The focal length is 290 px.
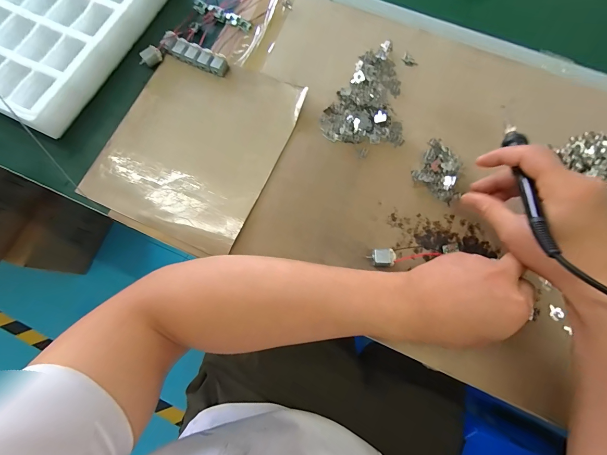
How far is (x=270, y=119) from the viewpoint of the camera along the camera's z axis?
1.230ft

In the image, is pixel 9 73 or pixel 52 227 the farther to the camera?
pixel 52 227

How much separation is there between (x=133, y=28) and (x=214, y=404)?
527 mm

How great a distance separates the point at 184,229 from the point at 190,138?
118mm

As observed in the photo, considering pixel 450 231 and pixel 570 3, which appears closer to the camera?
pixel 450 231

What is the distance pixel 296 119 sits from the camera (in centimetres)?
37.2

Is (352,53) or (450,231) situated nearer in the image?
(450,231)

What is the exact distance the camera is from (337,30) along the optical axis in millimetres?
407

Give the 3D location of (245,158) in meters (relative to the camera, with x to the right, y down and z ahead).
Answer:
(-0.072, -0.086, 0.364)

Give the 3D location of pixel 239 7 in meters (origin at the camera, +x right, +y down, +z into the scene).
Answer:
(-0.089, -0.306, 0.410)

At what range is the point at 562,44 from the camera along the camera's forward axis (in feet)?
3.16

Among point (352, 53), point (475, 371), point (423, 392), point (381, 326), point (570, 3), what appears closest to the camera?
point (381, 326)

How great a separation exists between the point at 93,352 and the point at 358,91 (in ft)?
1.30

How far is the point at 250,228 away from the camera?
0.34 m

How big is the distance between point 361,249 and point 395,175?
102mm

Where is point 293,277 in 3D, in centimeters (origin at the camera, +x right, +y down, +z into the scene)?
(-1.0, 4.6, 27.2)

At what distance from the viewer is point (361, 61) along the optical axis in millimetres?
388

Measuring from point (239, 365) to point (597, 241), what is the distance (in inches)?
17.01

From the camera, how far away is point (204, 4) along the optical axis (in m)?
0.42

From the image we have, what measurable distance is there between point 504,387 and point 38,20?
0.70 metres

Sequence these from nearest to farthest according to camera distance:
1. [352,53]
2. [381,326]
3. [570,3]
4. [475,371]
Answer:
[381,326]
[475,371]
[352,53]
[570,3]

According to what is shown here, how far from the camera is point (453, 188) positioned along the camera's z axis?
13.74 inches

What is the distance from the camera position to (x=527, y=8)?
0.94 m
